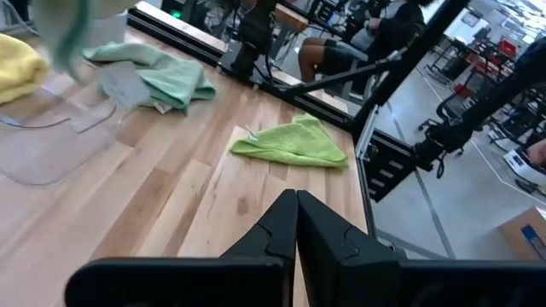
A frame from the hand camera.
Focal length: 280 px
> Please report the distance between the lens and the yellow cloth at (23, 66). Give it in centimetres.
About 39.7 cm from the camera.
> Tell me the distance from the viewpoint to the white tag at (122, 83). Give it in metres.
Depth: 0.486 m.
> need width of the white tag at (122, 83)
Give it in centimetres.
About 6.2 cm across.
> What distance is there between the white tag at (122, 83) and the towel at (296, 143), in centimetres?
Roughly 35.7 cm in a straight line.
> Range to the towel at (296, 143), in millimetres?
About 613 mm from the camera.
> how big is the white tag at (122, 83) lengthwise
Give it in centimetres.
Somewhere around 8.8 cm.
